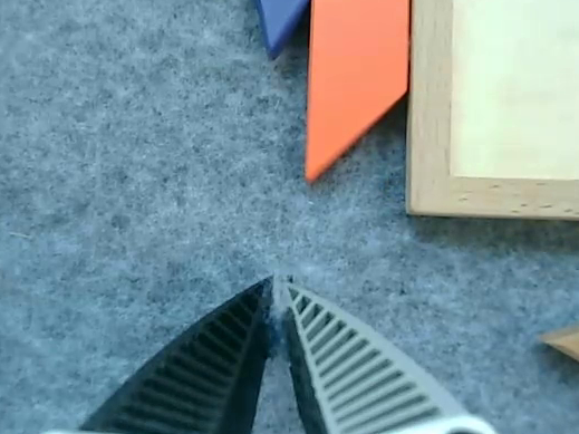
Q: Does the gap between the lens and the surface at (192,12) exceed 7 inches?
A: No.
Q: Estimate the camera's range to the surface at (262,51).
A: 5.3 inches.
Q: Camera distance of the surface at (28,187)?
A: 5.4 inches.
